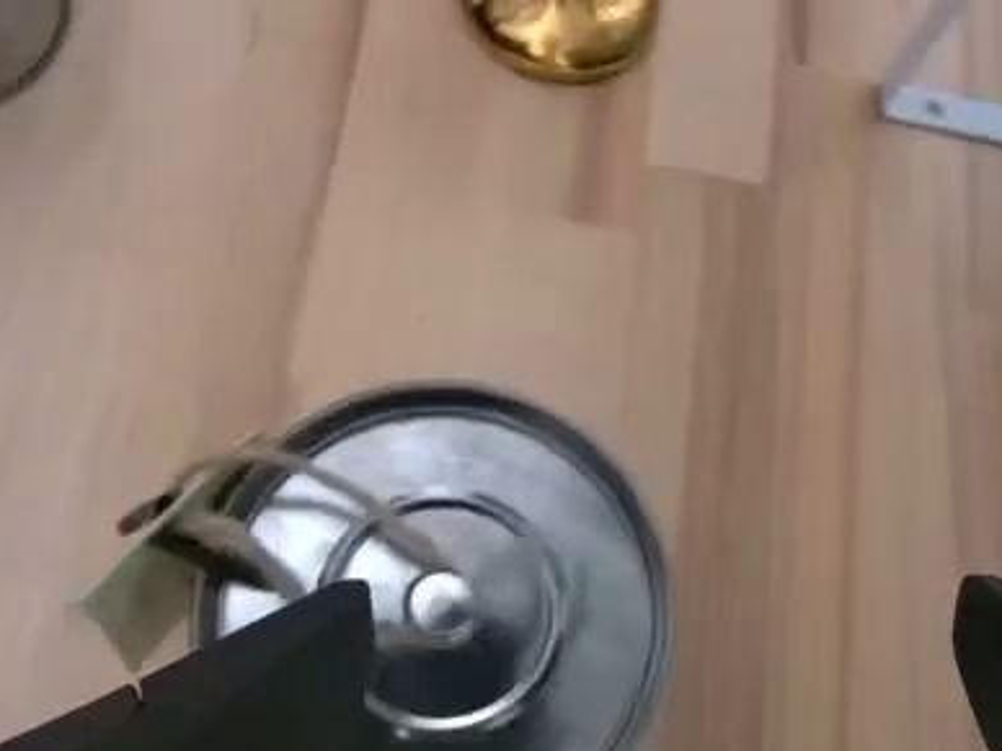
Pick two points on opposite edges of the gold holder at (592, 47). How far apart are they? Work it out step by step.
Real size ≈ 5.3 cm
Edges: (486, 41), (649, 41)
Apparent size = 649 - 486 = 163 px
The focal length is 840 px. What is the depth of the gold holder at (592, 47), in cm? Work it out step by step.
Distance = focal length × real size / apparent size = 840 × 5.3 / 163 = 27.3 cm
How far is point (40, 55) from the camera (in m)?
0.238
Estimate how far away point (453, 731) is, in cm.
13.4
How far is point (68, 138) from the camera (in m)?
0.237
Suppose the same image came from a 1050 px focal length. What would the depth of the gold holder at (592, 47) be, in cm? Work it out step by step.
Distance = focal length × real size / apparent size = 1050 × 5.3 / 163 = 34.1 cm
